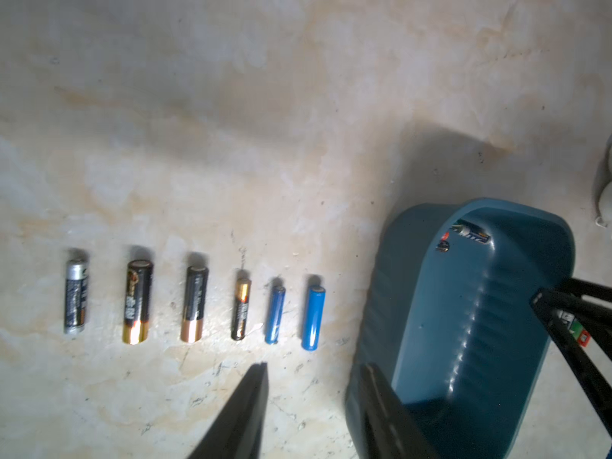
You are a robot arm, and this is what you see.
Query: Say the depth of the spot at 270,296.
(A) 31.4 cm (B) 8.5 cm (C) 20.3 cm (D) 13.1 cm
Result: C
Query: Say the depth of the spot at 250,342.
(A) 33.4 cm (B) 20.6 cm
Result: B
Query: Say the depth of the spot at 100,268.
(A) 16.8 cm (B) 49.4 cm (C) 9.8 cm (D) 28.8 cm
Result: A
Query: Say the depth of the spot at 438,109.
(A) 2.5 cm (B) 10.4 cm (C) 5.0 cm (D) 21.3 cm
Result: D
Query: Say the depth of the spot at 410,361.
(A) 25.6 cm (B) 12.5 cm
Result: A
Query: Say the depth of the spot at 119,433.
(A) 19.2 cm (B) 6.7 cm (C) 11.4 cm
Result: A
